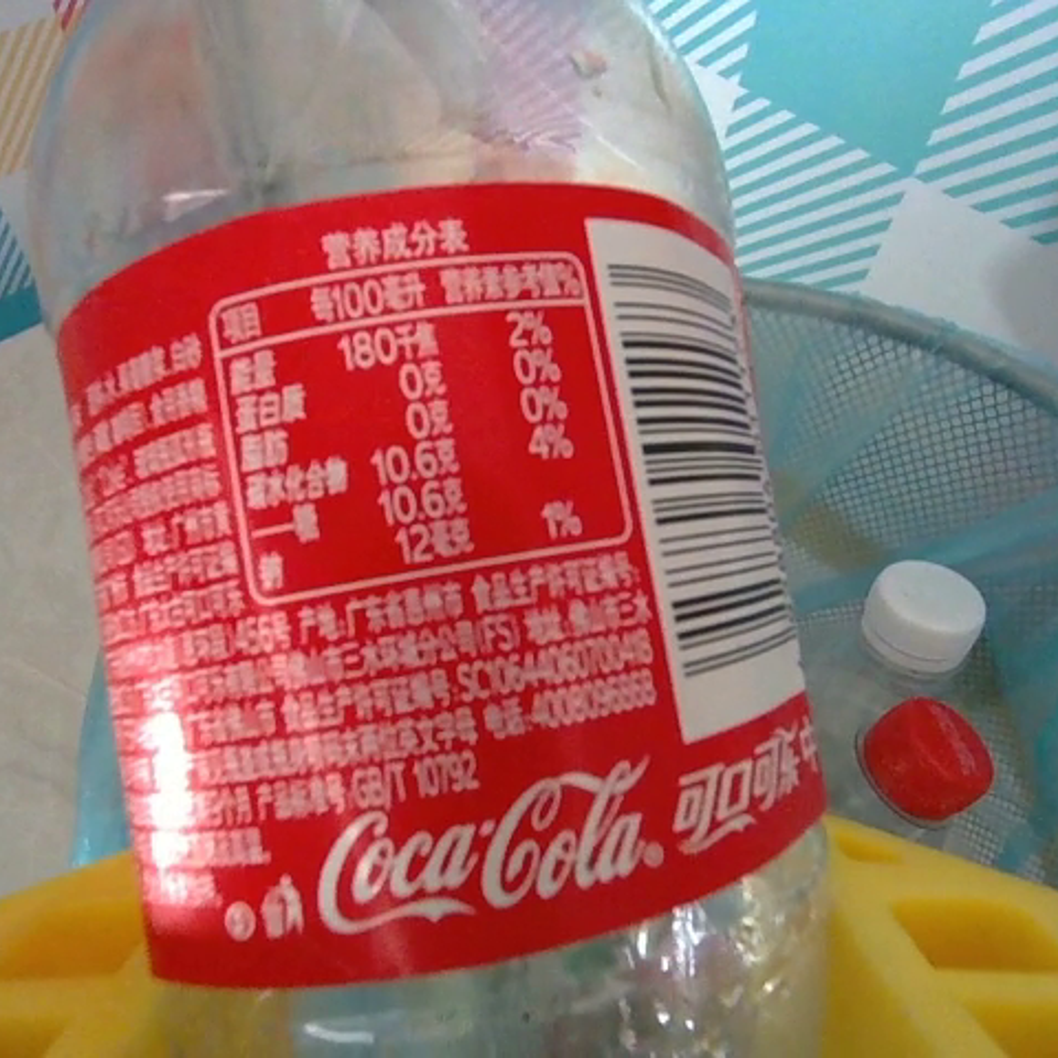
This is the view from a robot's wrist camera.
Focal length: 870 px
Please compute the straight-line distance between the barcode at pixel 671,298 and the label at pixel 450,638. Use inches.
1.2 inches
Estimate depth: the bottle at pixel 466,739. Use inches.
2.0 inches
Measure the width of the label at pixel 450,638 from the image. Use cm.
5.0 centimetres
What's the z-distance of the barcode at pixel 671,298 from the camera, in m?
0.062 metres
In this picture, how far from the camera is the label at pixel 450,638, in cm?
5.1 centimetres
